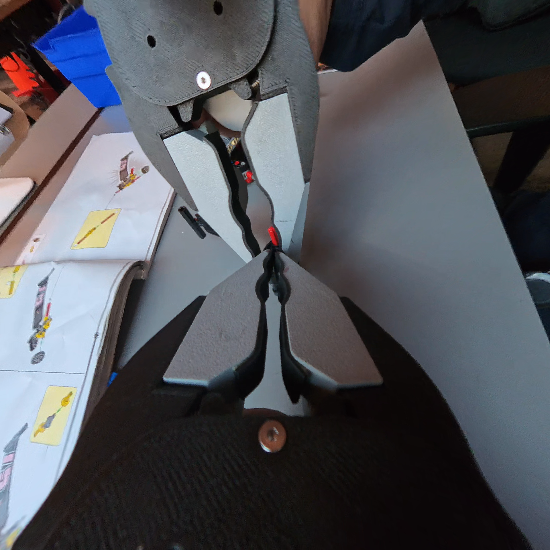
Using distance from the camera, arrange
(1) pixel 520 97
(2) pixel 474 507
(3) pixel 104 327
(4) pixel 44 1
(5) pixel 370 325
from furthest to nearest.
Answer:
1. (4) pixel 44 1
2. (1) pixel 520 97
3. (3) pixel 104 327
4. (5) pixel 370 325
5. (2) pixel 474 507

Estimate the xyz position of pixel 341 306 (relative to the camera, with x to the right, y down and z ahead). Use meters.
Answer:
(0.026, 0.012, 0.090)

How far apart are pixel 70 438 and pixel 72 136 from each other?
0.51m

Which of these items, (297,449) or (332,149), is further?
(332,149)

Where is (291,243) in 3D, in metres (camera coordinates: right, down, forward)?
(0.010, -0.020, 0.146)

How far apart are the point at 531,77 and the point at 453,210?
0.895ft

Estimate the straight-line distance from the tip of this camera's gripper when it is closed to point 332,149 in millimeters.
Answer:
197

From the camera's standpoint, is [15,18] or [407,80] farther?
[15,18]

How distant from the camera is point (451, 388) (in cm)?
15.2

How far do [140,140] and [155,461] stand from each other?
138 millimetres

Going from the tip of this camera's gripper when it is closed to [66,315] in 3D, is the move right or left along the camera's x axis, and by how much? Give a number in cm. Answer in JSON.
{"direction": "left", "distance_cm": 19.4}

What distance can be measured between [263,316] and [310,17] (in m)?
0.16

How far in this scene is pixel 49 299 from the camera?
23.0 centimetres

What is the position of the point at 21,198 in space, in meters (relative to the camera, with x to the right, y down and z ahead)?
(-0.392, -0.119, 0.357)

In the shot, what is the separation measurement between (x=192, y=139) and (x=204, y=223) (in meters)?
0.12

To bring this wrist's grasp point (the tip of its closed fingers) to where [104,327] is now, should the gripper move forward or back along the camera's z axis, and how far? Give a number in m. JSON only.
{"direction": "forward", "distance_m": 0.043}

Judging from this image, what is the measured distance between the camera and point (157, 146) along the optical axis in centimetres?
12.1

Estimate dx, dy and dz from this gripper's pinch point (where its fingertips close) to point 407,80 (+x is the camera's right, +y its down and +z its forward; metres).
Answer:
(0.178, -0.246, 0.157)

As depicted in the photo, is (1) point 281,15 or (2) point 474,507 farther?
(1) point 281,15

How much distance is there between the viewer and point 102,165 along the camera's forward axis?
13.83 inches

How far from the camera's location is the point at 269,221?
0.808 ft

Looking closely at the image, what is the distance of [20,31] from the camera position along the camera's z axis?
4.472ft

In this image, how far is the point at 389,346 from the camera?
0.244 feet

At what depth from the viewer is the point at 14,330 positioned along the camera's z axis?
0.23m

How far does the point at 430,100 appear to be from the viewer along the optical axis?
0.929ft

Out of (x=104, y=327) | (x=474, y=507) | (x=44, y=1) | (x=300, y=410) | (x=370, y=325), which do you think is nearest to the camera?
(x=474, y=507)

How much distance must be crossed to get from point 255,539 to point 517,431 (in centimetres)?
18.4
